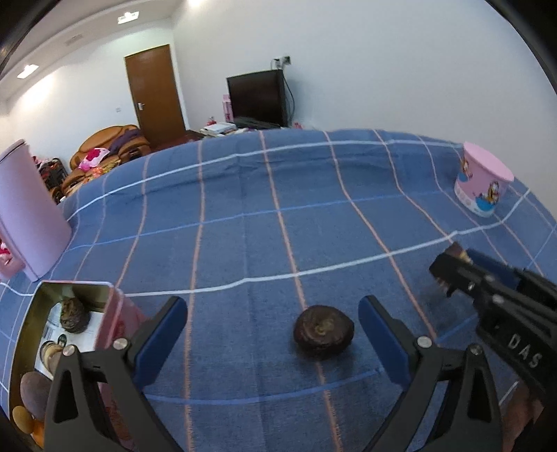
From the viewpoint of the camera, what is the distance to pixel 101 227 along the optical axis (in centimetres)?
24.9

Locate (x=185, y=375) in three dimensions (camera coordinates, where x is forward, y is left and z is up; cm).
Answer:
(11.4, 5.9, -9.4)

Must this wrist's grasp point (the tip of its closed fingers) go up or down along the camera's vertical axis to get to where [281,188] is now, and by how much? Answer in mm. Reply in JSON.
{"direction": "up", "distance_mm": 96}

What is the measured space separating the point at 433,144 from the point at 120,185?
1.693 ft

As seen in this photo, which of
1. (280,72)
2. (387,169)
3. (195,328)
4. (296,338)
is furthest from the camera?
(280,72)

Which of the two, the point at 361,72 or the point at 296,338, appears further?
the point at 361,72

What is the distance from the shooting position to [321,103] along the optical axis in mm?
1149

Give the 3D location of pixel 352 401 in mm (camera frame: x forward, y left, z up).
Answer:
(95, -49, -101)

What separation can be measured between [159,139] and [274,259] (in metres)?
4.255

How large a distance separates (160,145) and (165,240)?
4159 millimetres

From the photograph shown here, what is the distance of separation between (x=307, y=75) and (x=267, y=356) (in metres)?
1.521

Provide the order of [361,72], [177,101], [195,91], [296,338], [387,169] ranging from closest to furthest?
[296,338], [387,169], [361,72], [195,91], [177,101]

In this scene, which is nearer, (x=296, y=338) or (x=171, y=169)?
(x=296, y=338)

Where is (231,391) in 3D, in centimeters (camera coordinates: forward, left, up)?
(10.7, 2.6, -9.7)

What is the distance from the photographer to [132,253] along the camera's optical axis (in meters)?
0.207

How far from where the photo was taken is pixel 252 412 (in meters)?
0.096

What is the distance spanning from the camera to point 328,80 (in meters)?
1.002

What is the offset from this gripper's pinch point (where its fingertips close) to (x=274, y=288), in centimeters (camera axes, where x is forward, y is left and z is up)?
(3.4, -0.2, -0.5)

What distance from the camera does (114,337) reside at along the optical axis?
3.96 inches

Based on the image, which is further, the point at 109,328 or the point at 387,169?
the point at 387,169

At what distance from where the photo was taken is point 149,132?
10.232 feet

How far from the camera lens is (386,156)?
25.9 cm

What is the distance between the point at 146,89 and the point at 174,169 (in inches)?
161.07

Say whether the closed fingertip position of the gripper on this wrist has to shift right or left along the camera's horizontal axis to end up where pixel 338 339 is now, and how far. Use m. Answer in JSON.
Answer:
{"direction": "right", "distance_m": 0.039}

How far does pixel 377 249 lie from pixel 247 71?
6.797 feet

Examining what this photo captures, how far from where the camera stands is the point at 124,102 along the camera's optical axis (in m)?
2.493

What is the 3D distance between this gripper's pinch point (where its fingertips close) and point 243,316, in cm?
3.5
